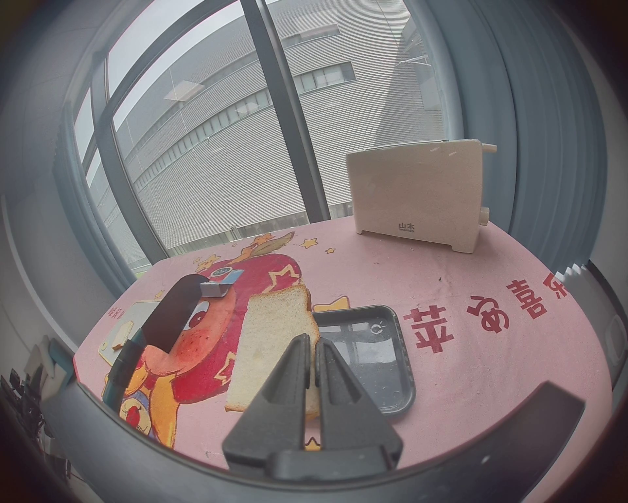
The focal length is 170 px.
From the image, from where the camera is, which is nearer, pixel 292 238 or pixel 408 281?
pixel 408 281

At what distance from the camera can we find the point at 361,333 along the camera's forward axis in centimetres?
16.3

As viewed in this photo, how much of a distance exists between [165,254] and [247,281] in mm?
1495

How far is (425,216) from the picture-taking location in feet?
0.750

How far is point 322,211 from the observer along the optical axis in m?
0.714

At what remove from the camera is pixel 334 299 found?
217mm

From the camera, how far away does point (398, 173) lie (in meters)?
0.223

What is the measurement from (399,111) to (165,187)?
4.639 feet

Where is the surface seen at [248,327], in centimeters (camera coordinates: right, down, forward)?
(-4.2, 4.8, 10.0)

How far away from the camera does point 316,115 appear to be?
1.883 feet

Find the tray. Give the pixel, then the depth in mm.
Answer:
(387, 366), 127 mm

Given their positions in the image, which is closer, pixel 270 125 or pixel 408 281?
pixel 408 281

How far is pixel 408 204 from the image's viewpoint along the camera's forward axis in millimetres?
239

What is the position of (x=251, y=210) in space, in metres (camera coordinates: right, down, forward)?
(-0.348, -0.232, 0.903)

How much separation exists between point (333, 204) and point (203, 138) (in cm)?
78.6

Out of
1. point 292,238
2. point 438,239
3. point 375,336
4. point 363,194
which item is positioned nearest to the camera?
point 375,336

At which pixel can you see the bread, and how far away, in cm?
(272, 335), 9.3 cm

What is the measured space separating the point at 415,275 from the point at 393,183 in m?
0.140

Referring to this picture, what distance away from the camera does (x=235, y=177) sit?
808 millimetres
